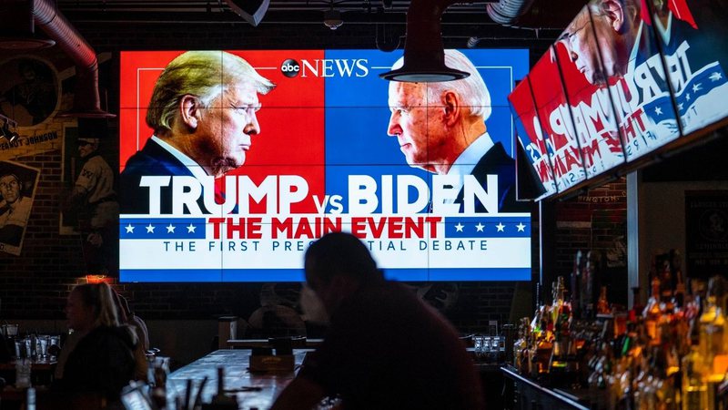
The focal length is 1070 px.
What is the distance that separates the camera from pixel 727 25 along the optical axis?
3352 millimetres

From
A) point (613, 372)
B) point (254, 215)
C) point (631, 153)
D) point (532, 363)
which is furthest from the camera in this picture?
point (254, 215)

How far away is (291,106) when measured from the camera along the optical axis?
11.4 metres

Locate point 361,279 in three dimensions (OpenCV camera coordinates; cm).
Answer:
(-1, 22, 321)

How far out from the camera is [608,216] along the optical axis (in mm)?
11539

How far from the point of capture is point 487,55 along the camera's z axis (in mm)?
11367

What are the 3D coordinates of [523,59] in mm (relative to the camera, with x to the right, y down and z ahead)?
(1699, -1544, 11367)

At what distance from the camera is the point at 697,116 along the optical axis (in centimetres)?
373

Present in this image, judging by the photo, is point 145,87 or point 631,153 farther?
point 145,87

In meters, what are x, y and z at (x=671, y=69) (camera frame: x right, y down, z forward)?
(1.14, -0.50, 3.96)

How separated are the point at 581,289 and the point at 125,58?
7933 mm

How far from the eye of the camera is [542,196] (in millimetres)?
7113

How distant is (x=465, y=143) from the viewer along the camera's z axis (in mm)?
11391

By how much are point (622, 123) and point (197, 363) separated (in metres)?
3.22

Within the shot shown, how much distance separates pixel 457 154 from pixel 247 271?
2542 millimetres

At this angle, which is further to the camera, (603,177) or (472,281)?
(472,281)

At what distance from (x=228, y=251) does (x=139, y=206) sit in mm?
1068

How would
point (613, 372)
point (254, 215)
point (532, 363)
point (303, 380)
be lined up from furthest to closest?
1. point (254, 215)
2. point (532, 363)
3. point (613, 372)
4. point (303, 380)

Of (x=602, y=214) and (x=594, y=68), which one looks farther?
(x=602, y=214)

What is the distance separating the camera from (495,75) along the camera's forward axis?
11.4 meters

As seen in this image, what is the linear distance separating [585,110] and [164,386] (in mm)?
3266

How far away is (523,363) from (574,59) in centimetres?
173

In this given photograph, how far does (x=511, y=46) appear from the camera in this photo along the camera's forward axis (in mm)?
11656
